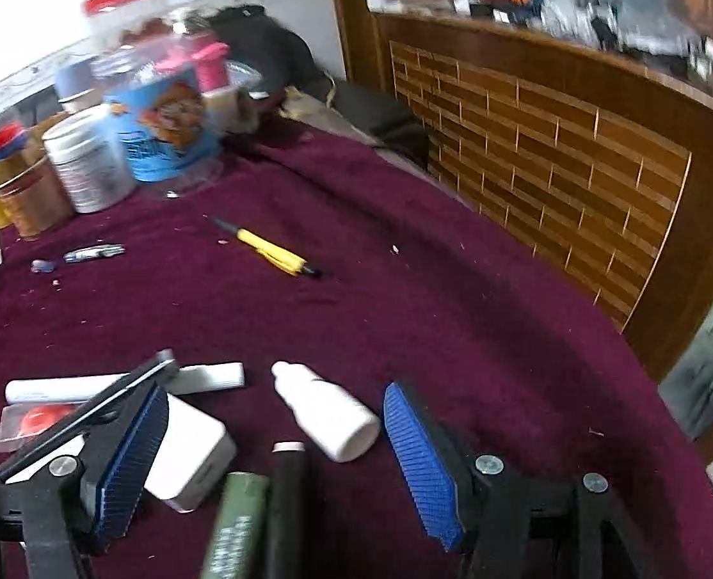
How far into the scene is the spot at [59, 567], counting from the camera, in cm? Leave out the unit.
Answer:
3.7
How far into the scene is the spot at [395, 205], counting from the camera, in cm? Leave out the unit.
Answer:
27.9
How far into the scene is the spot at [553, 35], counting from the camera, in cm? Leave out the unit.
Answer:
56.6
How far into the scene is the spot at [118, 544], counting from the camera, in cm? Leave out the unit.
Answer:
13.2
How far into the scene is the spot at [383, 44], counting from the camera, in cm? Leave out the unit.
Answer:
111.7
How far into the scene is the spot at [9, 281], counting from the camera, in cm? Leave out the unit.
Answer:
28.3
